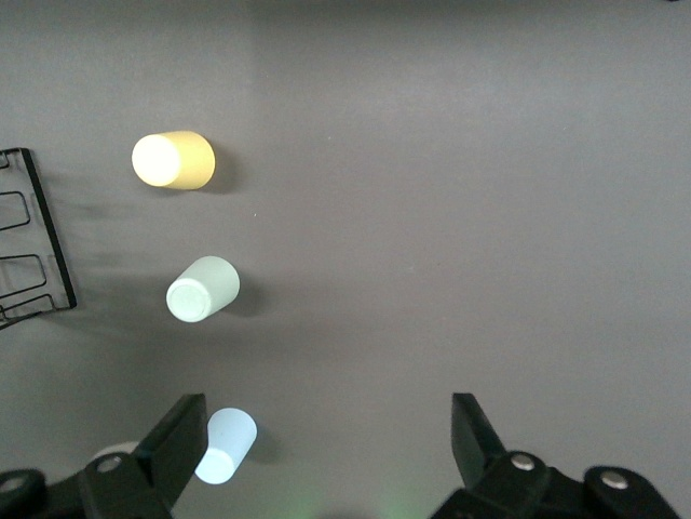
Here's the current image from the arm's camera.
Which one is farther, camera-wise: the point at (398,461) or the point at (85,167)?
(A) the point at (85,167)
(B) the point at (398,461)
(B) the point at (398,461)
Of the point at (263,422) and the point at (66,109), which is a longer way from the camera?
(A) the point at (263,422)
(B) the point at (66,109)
(A) the point at (263,422)
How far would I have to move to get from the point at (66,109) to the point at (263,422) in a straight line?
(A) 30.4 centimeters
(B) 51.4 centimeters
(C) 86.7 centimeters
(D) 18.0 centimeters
(B) 51.4 centimeters
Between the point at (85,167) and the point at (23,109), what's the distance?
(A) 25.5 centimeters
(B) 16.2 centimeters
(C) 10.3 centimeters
(C) 10.3 centimeters
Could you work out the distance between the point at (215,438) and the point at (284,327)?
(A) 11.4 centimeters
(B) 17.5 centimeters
(B) 17.5 centimeters
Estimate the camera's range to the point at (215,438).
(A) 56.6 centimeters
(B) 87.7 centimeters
(A) 56.6 centimeters
